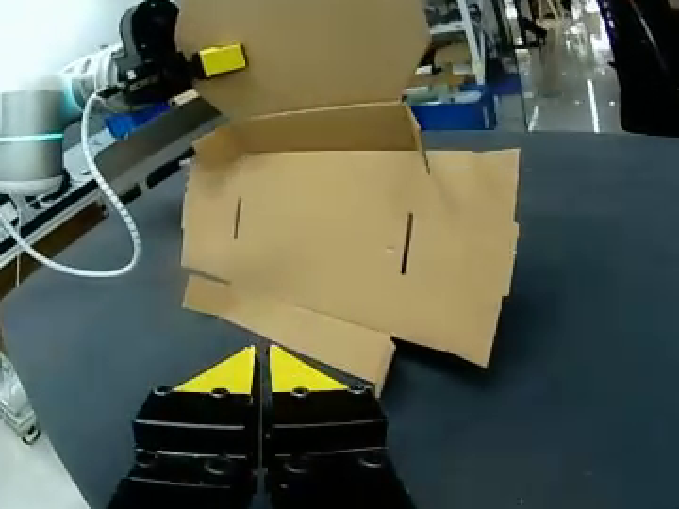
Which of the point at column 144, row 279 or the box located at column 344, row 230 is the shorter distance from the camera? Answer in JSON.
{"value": "box located at column 344, row 230"}

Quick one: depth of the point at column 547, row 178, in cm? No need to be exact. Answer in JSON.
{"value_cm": 44}

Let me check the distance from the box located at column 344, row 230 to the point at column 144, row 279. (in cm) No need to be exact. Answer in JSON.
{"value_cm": 33}

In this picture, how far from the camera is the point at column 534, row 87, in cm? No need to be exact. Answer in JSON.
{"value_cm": 284}

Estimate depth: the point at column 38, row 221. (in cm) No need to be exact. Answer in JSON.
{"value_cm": 112}

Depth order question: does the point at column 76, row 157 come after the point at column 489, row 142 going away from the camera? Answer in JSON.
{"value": true}

